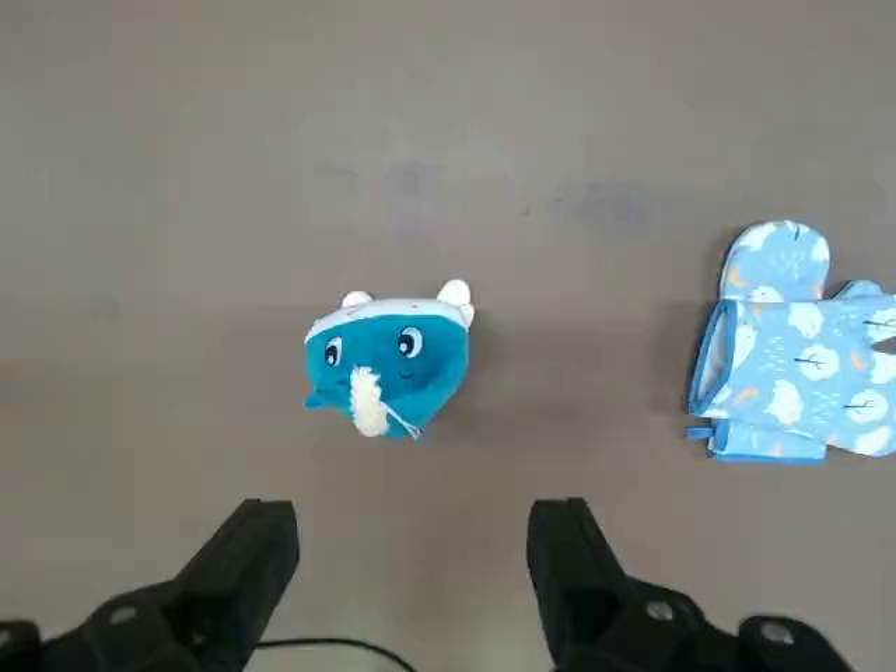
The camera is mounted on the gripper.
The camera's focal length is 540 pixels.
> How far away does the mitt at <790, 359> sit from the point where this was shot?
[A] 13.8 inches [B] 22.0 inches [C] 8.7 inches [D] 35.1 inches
[B]
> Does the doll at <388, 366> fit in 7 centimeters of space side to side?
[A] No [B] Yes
[A]
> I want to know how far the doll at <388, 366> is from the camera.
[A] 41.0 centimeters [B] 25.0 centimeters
[A]
